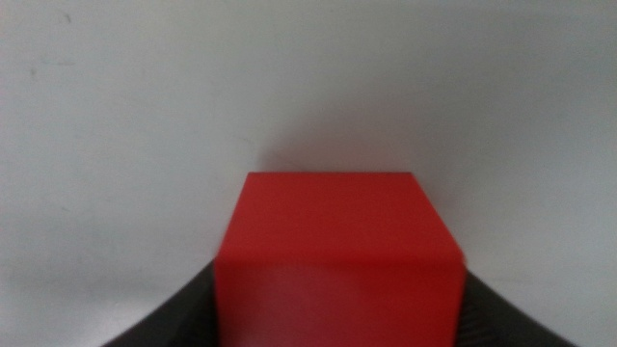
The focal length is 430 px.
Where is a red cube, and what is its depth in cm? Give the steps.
Position in the image: (336, 245)
Edges: (215, 259), (464, 259)
Size in pixels = 464 - 215 = 249 px
Real size ≈ 5.0 cm
Distance = focal length * real size / size in pixels = 430 * 5.0 / 249 = 8.6 cm
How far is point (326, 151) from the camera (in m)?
0.13
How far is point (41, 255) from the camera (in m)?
0.14
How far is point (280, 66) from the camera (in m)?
0.12
